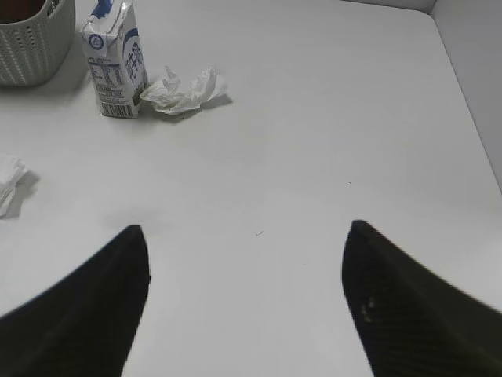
**Question:** Is the separation between the carton at x=116, y=67 and the tool tip below 50 centimetres?
**Answer:** Yes

